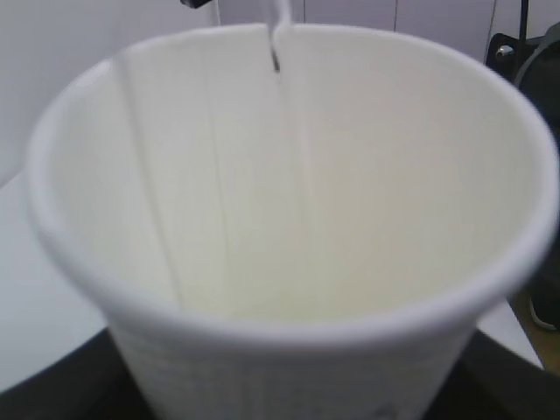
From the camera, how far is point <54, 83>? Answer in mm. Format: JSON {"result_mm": 622}
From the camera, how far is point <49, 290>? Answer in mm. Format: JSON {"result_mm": 389}
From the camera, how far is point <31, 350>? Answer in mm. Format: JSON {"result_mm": 333}
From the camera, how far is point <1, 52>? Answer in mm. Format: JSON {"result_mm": 546}
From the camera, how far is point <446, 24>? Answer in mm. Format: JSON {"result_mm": 1086}
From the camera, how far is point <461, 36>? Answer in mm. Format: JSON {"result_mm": 1096}
